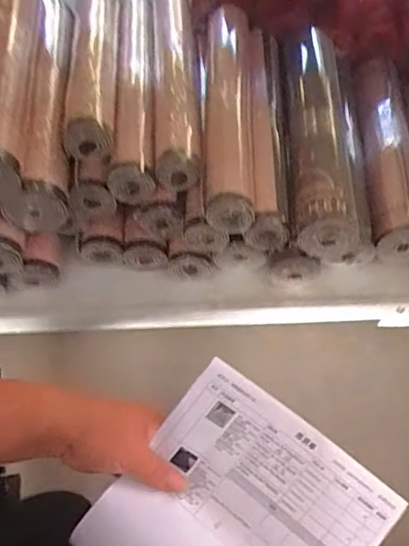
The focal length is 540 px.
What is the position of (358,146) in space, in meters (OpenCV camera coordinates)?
(0.330, -0.267, 1.177)

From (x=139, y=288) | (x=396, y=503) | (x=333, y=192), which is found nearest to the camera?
(x=396, y=503)

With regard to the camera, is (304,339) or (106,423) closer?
(106,423)

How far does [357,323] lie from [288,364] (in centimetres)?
19.6

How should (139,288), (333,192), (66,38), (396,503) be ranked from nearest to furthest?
(396,503) < (333,192) < (139,288) < (66,38)

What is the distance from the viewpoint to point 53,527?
2.050 feet

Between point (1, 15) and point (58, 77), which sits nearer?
point (1, 15)

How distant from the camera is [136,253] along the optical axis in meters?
1.11

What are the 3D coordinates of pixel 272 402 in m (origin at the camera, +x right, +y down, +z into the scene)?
(0.057, 0.109, 0.445)

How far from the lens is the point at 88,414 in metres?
0.44

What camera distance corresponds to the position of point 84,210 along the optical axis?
3.513 ft

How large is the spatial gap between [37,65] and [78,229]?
0.31 meters

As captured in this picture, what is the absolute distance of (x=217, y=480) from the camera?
452 mm

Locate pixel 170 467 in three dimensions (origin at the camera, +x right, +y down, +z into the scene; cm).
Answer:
(-2.9, 16.6, 45.2)

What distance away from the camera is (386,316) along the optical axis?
3.566 ft

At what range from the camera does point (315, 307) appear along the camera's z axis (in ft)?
3.51

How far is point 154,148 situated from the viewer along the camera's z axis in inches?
42.22

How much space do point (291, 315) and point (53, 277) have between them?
481 millimetres

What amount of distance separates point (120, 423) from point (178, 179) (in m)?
0.68

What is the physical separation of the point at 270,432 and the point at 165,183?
2.174 ft

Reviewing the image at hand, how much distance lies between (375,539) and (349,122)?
36.37 inches

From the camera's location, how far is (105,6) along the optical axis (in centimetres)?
114.7
